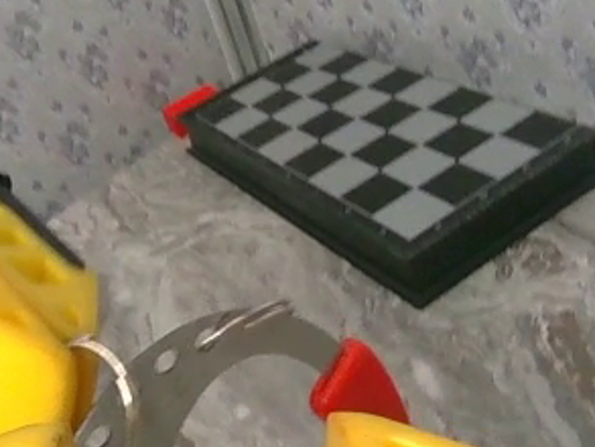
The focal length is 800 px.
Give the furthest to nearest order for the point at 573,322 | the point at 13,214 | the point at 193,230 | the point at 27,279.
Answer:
the point at 193,230, the point at 573,322, the point at 13,214, the point at 27,279

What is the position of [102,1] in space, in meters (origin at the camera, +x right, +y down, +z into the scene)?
(-0.206, -0.236, 0.810)

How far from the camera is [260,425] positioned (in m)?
0.494

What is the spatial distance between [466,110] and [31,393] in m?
0.565

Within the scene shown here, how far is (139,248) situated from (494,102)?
1.045ft

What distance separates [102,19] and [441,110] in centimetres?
38.2

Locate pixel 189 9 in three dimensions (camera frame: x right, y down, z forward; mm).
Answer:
(-123, -246, 887)

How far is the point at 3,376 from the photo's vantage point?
118 mm

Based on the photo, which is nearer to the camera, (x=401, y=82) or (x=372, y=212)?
(x=372, y=212)

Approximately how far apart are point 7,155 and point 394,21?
16.12 inches

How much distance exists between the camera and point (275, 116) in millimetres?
729

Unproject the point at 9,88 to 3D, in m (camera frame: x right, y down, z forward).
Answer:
(-0.291, -0.136, 0.765)

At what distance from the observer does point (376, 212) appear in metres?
0.568

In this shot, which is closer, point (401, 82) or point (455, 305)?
point (455, 305)

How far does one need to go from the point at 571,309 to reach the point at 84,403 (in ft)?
1.418

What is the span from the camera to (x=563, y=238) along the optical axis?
56.0cm

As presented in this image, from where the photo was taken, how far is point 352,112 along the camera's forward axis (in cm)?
69.2

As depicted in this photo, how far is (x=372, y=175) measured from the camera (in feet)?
1.995

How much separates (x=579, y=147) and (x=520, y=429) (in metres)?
0.215

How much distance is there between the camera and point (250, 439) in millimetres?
487

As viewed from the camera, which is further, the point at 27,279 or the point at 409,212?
the point at 409,212

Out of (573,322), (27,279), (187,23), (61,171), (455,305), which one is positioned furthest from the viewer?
(187,23)

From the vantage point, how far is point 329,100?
2.382 feet
